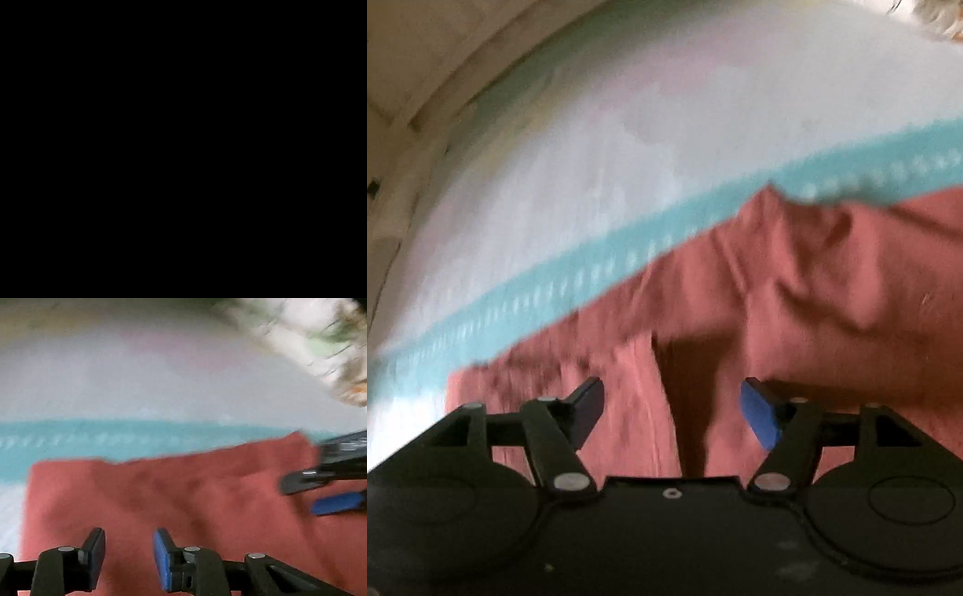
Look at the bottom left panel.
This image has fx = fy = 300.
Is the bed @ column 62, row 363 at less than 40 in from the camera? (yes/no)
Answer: yes
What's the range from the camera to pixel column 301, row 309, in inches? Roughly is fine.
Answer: 25 in
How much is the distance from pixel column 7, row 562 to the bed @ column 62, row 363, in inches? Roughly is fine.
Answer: 19 in
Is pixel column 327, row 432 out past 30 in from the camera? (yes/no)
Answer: no
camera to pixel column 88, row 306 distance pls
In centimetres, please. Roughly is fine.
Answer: 80 cm
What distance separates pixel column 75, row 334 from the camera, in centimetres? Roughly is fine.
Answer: 61 cm
